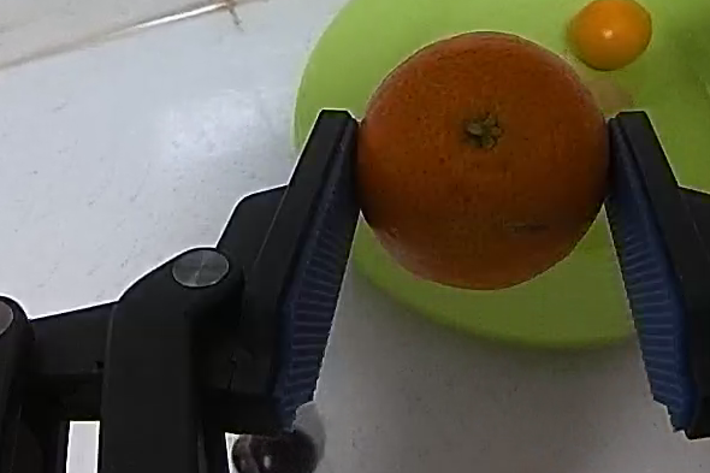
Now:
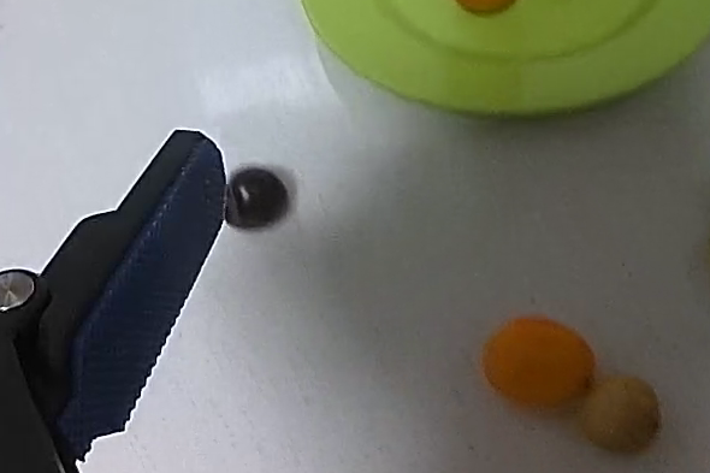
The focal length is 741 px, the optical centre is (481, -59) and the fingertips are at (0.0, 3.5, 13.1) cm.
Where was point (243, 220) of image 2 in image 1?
out of view
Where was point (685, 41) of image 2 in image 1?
out of view
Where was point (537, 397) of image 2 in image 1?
out of view
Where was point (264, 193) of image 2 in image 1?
[287, 458]
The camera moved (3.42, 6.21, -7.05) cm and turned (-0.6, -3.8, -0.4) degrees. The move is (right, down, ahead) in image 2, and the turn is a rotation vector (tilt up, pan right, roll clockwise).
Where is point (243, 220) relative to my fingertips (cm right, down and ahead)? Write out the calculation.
Same point in image 1: out of view, so can't triangulate
Depth ≈ 25.7 cm
Right of the camera ≈ -9.0 cm
Down from the camera ≈ 10.6 cm
From the fingertips = (right, down, depth) − fingertips = (-9.0, 10.6, 25.7) − (0.0, 3.5, 13.1) = (-9.0, 7.1, 12.6) cm
Would closing now pinch that exact spot? no
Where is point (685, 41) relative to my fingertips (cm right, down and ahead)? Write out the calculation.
Same point in image 1: out of view, so can't triangulate
Depth ≈ 31.2 cm
Right of the camera ≈ 8.9 cm
Down from the camera ≈ 4.4 cm
From the fingertips = (right, down, depth) − fingertips = (8.9, 4.4, 31.2) − (0.0, 3.5, 13.1) = (8.9, 0.9, 18.1) cm
Would closing now pinch that exact spot? no
